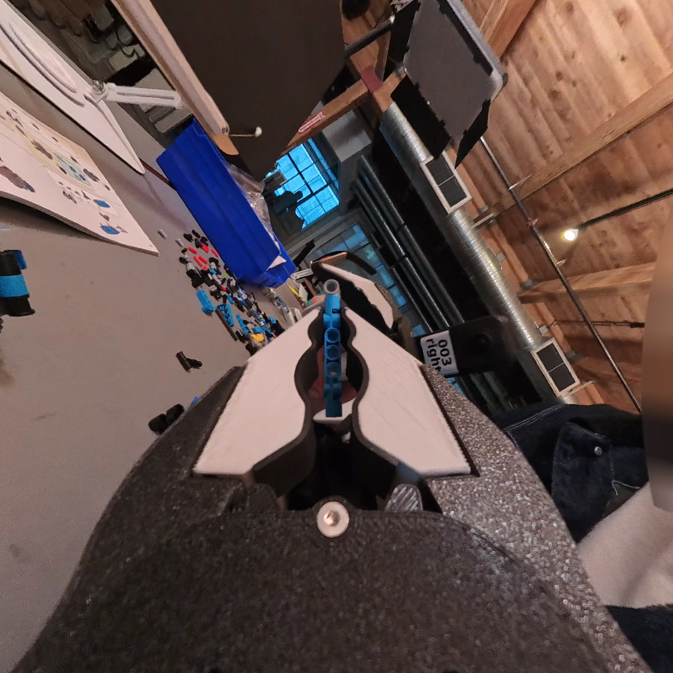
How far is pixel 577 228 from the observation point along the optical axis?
2.809m

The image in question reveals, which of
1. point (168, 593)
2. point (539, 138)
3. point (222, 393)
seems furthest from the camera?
point (539, 138)

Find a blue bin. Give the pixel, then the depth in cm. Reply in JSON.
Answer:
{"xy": [222, 211], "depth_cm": 52.1}

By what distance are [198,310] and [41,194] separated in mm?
154

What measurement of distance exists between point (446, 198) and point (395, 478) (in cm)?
394.6

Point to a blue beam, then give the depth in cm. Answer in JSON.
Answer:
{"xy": [332, 360], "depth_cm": 13.4}

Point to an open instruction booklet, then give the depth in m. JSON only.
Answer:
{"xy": [62, 182], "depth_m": 0.222}

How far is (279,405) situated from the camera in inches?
3.13

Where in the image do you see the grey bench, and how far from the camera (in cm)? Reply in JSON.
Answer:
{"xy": [91, 346], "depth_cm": 16.5}

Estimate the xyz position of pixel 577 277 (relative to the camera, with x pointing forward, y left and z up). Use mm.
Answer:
(3257, -2784, 685)

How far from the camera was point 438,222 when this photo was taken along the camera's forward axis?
371.5 centimetres

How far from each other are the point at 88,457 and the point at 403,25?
963 millimetres

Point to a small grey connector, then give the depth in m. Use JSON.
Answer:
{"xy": [332, 287], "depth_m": 0.134}

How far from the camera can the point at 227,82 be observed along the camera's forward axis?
0.370 metres

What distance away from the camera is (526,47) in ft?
7.965

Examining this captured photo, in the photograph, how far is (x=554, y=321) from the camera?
13.178 ft

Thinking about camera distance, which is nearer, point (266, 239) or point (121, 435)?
point (121, 435)

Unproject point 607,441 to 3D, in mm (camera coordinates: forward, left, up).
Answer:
(290, -279, -107)

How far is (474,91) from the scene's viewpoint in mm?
637

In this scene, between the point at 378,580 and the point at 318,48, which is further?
the point at 318,48

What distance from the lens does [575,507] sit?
0.261m

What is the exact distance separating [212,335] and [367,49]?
538.4 centimetres
